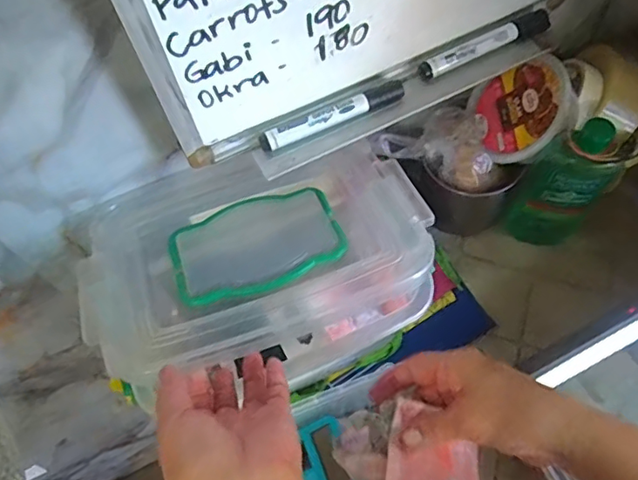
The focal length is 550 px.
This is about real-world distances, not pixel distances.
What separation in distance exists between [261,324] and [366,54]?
255 mm

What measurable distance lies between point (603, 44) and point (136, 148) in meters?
0.513

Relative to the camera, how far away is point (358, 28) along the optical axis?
0.441m

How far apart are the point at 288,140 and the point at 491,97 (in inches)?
10.02

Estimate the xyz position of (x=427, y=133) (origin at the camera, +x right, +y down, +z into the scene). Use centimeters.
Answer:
(12.0, -11.7, 60.2)

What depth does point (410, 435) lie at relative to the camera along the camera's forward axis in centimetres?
39.5

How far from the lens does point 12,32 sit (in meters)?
0.348

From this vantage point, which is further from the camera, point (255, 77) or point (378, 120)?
point (378, 120)

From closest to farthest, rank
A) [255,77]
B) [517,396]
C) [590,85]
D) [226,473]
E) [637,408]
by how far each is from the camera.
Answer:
[226,473], [517,396], [255,77], [637,408], [590,85]

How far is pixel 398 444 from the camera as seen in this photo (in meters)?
0.395

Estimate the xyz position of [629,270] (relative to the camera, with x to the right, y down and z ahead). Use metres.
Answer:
(0.387, 0.037, 0.674)

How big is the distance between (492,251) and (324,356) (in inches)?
10.72

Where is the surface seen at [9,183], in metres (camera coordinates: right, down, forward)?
(-0.247, -0.045, 0.444)

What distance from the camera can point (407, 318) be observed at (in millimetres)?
485

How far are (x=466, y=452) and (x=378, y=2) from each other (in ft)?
1.140

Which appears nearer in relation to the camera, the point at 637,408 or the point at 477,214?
the point at 637,408

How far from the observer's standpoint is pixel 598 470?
34.0cm

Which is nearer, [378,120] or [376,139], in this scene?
[378,120]

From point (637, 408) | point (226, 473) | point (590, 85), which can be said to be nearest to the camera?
point (226, 473)

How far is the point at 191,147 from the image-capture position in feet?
1.511

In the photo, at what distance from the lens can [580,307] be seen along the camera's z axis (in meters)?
0.601

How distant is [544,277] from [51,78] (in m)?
0.526

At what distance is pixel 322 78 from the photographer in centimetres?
46.8
